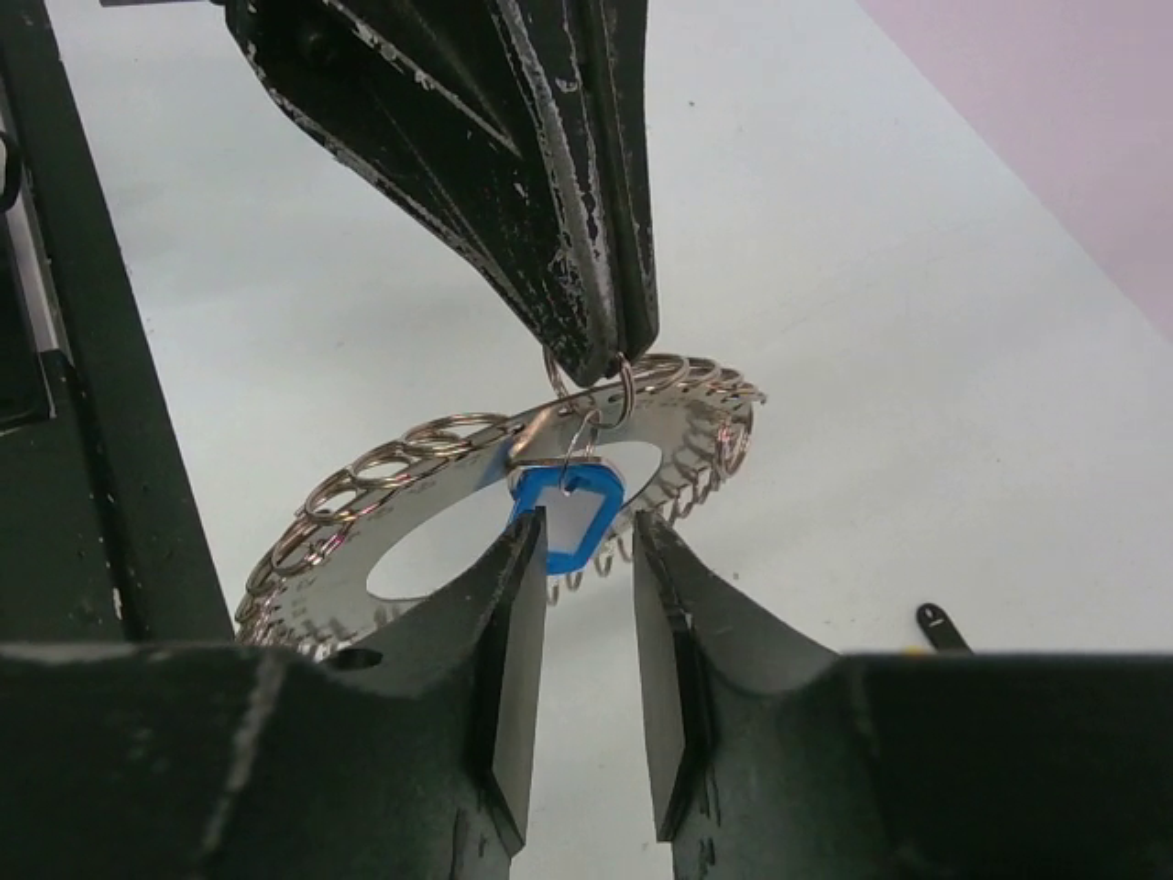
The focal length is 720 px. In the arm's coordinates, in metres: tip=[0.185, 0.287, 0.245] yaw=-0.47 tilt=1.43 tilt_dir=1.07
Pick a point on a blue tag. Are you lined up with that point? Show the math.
Blue tag: at (580, 494)
Where the gripper would land if it went straight down: (583, 537)
Error right in the image ≈ -0.002 m
Error up in the image ≈ 0.006 m
Image right, in the arm's axes = (cos(yaw), sin(yaw)) = (cos(-0.47), sin(-0.47)) = (0.892, -0.453)
Image up, in the arm's axes = (-sin(yaw), cos(yaw)) = (0.453, 0.892)
Move = error right * image right + error up * image up = -0.002 * (0.892, -0.453) + 0.006 * (0.453, 0.892) = (0.001, 0.006) m
Target = tip + move = (0.185, 0.287) + (0.001, 0.006) = (0.186, 0.293) m
Distance to move = sqrt(0.001^2 + 0.006^2) = 0.006 m
Lined up (within 0.02 m)? 0.006 < 0.02, so yes
